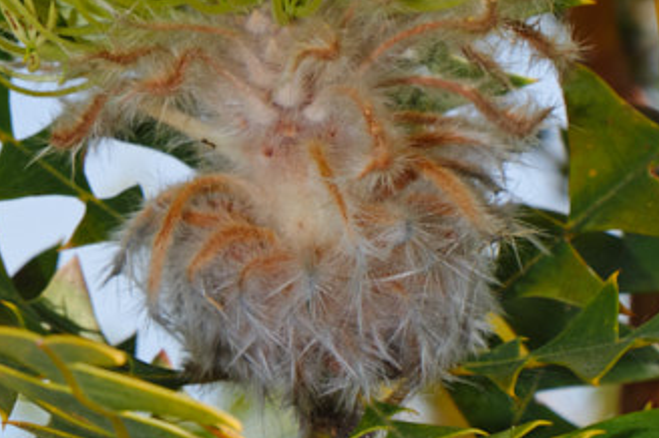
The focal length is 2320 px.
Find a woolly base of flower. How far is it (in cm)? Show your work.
Pixel: (318, 191)
Endpoints: (290, 23), (358, 408)
Span in the image = sqrt((358 - 290)**2 + (408 - 23)**2) = 391 px
True span ~ 5.4 cm
Depth = focal length * true span / span in the image = 2320 * 5.4 / 391 = 32.0 cm
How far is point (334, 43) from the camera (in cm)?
31.7
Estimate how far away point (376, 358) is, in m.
0.32
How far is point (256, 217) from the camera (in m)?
0.32
